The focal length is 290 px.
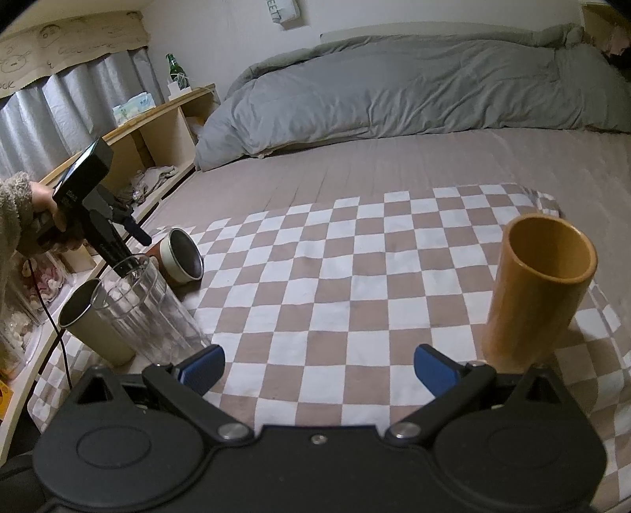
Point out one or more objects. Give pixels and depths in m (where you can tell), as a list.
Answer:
- orange tumbler (540,292): 0.137 m
- beige metal cup (91,320): 0.263 m
- glass tumbler (146,312)

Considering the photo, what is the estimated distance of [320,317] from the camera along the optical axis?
1.013 ft

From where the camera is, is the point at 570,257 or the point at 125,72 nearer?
the point at 570,257

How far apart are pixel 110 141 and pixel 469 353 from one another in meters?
0.997

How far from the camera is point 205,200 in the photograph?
0.814 meters

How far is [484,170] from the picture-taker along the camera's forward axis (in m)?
0.605

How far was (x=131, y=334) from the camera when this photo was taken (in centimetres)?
22.4

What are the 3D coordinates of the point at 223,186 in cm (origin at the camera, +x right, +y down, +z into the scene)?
(-31.0, -27.5, 86.3)

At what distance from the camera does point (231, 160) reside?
1.008 m

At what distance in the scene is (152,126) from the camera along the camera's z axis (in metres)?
1.006

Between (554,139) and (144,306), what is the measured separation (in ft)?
3.627

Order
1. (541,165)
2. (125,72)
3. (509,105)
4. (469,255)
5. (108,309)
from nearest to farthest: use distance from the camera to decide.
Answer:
1. (108,309)
2. (469,255)
3. (541,165)
4. (509,105)
5. (125,72)

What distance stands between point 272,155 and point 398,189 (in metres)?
0.558

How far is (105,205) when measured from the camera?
1.037ft

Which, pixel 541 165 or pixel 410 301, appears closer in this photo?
pixel 410 301

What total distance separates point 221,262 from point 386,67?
0.921 metres

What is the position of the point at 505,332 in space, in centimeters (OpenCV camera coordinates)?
(13.2, 4.3, 18.0)

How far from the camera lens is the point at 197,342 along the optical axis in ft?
0.935
